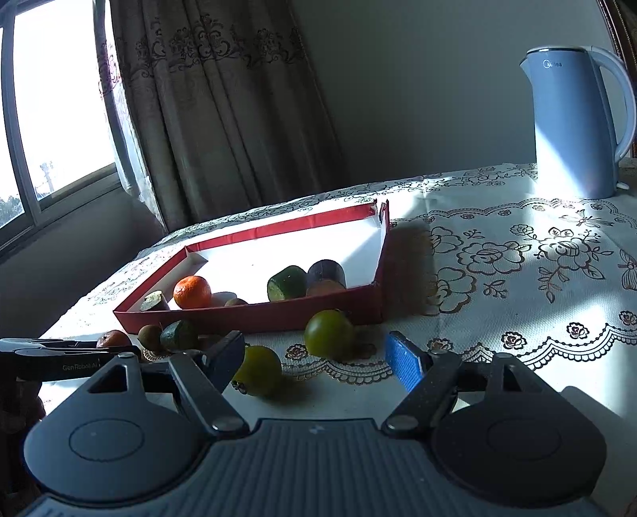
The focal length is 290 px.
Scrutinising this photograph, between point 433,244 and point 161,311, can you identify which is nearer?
point 161,311

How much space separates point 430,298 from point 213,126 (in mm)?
927

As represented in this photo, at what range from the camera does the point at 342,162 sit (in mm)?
1337

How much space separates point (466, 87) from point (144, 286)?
47.06 inches

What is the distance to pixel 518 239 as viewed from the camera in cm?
26.5

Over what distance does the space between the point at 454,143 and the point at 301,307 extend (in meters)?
1.10

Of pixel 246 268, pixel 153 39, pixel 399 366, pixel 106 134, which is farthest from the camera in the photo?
pixel 106 134

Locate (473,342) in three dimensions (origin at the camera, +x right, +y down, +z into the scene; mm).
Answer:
(105, 51, 174)

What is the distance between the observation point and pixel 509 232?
0.28m

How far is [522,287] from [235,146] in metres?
0.97

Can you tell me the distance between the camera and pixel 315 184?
1283 millimetres

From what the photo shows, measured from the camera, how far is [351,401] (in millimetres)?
167

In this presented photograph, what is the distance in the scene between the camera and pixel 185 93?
79.4 cm

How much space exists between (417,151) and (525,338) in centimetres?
112.9

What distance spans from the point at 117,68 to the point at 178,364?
1024 mm

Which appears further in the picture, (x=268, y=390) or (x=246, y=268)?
(x=246, y=268)

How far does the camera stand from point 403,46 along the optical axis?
92.8 centimetres

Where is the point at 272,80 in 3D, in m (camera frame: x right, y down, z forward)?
(-0.180, -0.780, 1.078)

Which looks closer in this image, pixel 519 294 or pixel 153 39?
pixel 519 294

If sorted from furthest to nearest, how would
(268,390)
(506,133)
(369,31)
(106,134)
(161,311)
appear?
(369,31) → (506,133) → (106,134) → (161,311) → (268,390)

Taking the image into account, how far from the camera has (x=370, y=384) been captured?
174 millimetres

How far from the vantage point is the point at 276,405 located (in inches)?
7.02

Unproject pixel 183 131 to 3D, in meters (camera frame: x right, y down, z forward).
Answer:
(-0.403, -0.409, 0.784)
